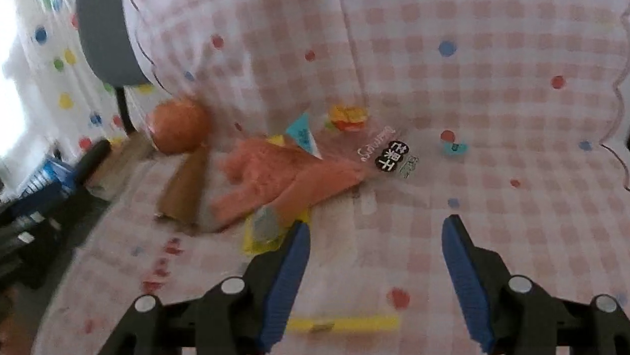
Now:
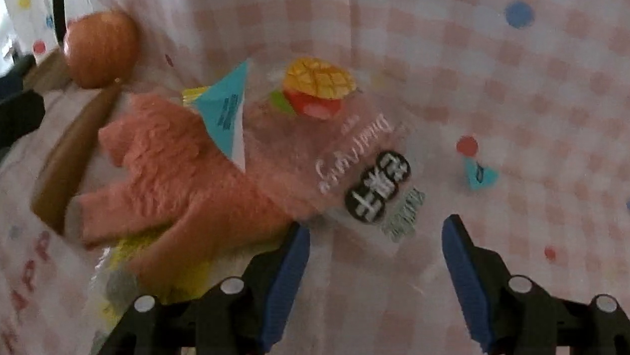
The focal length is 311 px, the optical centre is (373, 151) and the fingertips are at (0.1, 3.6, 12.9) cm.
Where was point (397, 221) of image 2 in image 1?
[405, 170]
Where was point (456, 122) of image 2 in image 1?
[436, 122]
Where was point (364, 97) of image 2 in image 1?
[375, 118]
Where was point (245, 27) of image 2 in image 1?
[296, 94]
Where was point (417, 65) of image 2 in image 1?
[401, 93]
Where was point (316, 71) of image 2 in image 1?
[345, 110]
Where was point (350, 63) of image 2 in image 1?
[363, 103]
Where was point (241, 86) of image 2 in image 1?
[306, 124]
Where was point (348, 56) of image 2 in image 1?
[361, 98]
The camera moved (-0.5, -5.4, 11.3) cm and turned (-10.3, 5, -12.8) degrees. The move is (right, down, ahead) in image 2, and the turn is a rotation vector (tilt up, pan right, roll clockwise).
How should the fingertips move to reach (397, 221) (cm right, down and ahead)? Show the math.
In image 1: (405, 170)
Lens distortion: small
Without the rotation = (405, 170) rotated by (10.3, -5, 12.8) degrees = (379, 118)
Disparity in y = 118 - 221 = -103 px
Pixels from centre = 118 - 151 = -33 px
Depth = (focal length * move down - pixels from centre * move ahead) / disparity = (311 * (-5.4) - (-33) * 11.3) / (-103) = (-1679.4 - (-372.9)) / (-103) = -1306.5 / (-103) = 12.7 cm
Right of the camera = (x - centre x) * depth / focal length = (397 - 373) * 12.7 / 311 = 1.0 cm
Down from the camera = (y - centre y) * depth / focal length = (221 - 151) * 12.7 / 311 = 2.9 cm
Offset = (right, down, depth) - fingertips = (1.0, 2.9, 12.7) - (0.1, 3.6, 12.9) = (0.9, -0.7, -0.2) cm
Would the fingertips close on that exact spot? yes
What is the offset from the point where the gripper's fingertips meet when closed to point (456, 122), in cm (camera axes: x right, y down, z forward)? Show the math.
In image 1: (436, 122)
Lens distortion: small
Without the rotation = (436, 122) rotated by (10.3, -5, 12.8) degrees = (421, 77)
Disparity in y = 77 - 122 = -45 px
Pixels from centre = 77 - 151 = -74 px
Depth = (focal length * move down - pixels from centre * move ahead) / disparity = (311 * (-5.4) - (-74) * 11.3) / (-45) = (-1679.4 - (-836.2)) / (-45) = -843.2 / (-45) = 18.7 cm
Right of the camera = (x - centre x) * depth / focal length = (456 - 373) * 18.7 / 311 = 5.0 cm
Down from the camera = (y - centre y) * depth / focal length = (122 - 151) * 18.7 / 311 = -1.7 cm
Offset = (right, down, depth) - fingertips = (5.0, -1.7, 18.7) - (0.1, 3.6, 12.9) = (4.9, -5.3, 5.8) cm
Would the fingertips close on that exact spot? no
